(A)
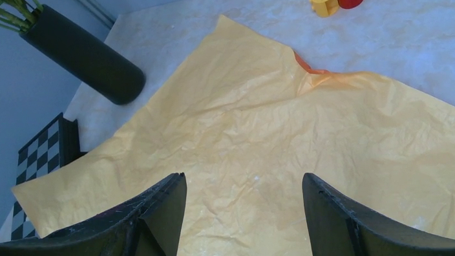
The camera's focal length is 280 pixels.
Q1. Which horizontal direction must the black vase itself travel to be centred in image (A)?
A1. Right.

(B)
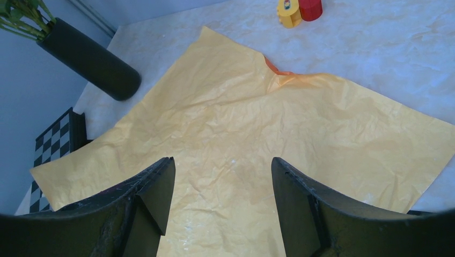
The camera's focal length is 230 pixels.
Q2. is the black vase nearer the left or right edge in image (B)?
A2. Left.

